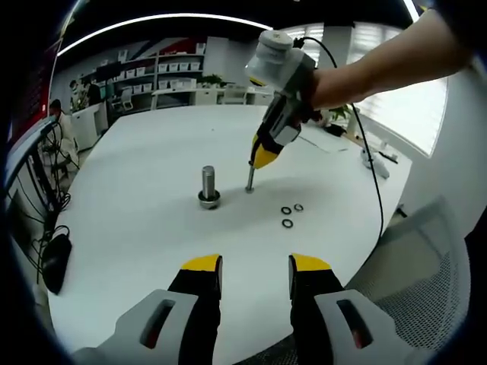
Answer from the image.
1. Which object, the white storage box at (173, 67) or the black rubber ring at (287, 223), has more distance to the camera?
Looks like the white storage box.
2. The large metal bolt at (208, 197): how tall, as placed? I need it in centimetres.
Its top is 6.6 centimeters up.
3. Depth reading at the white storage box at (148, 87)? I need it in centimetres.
Approximately 336.0 centimeters.
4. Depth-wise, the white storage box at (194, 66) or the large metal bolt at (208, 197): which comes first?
It's the large metal bolt.
